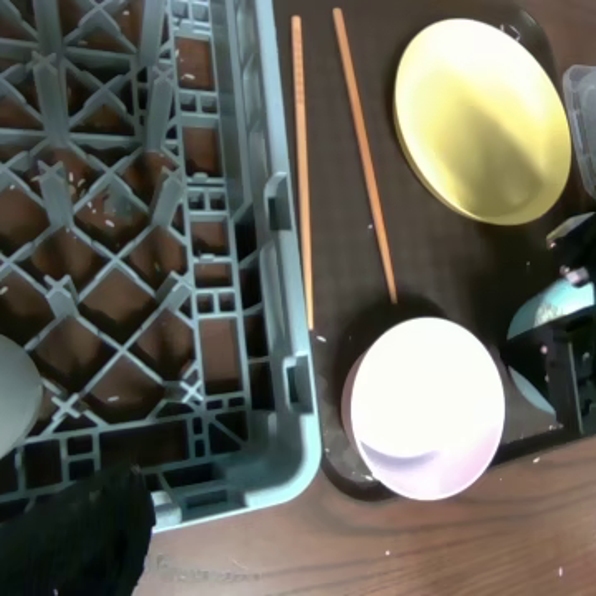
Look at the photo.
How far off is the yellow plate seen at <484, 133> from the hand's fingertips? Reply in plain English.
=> Estimated at 432 millimetres.
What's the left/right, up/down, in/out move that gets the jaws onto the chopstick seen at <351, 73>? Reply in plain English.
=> Move the gripper 16 millimetres to the left, 45 millimetres up and 387 millimetres forward.
